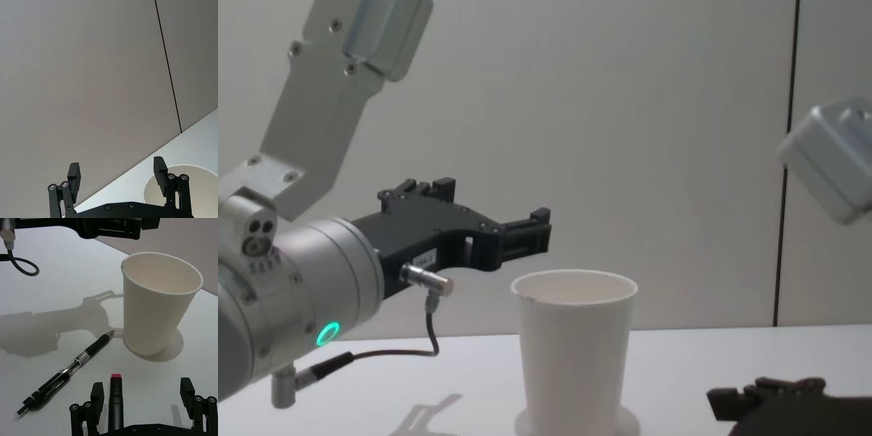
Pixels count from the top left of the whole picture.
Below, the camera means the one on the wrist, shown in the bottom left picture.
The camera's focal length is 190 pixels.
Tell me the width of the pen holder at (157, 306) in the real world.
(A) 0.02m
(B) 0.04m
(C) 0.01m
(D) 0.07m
(D) 0.07m
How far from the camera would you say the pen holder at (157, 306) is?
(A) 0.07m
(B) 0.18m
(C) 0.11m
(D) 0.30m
(B) 0.18m
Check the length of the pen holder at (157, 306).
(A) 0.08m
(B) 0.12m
(B) 0.12m
